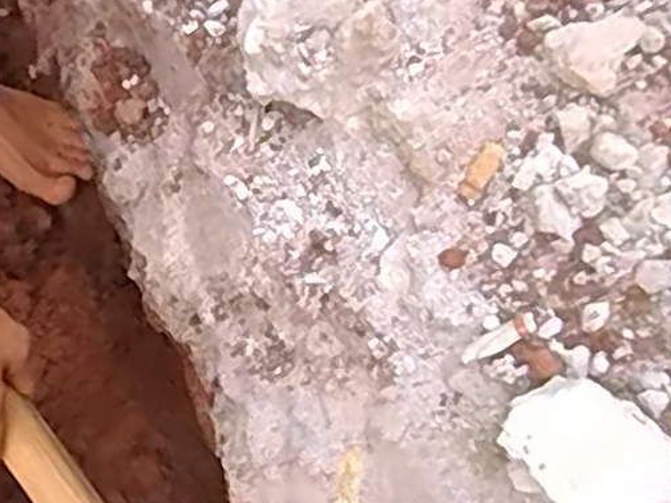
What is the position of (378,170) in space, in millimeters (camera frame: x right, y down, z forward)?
(20, -38, 422)

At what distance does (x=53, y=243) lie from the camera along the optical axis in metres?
0.840

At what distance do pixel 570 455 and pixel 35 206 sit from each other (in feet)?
2.158

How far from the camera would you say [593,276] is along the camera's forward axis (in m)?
0.384

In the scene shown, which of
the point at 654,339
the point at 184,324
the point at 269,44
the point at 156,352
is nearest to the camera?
the point at 654,339

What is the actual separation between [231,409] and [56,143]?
0.469m

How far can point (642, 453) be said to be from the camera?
0.339 m

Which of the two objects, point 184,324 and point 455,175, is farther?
point 184,324

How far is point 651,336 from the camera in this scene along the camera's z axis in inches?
14.81

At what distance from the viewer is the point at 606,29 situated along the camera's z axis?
40.1 centimetres

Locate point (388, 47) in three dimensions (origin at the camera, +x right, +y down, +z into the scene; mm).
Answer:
(23, -90, 394)

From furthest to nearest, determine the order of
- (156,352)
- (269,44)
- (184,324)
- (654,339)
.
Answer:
1. (156,352)
2. (184,324)
3. (269,44)
4. (654,339)

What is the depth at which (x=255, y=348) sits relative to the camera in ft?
1.532

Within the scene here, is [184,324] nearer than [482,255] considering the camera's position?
No

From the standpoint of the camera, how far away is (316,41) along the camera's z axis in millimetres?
408

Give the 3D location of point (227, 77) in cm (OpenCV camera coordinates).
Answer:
(-5.9, -9.3, 47.0)

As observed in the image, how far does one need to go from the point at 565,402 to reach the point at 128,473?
1.639ft

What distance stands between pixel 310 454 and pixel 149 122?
0.241 m

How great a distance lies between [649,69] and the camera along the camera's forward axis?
401 mm

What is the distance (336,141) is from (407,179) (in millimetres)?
45

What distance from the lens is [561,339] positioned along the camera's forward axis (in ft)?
1.234

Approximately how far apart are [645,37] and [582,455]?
192 mm
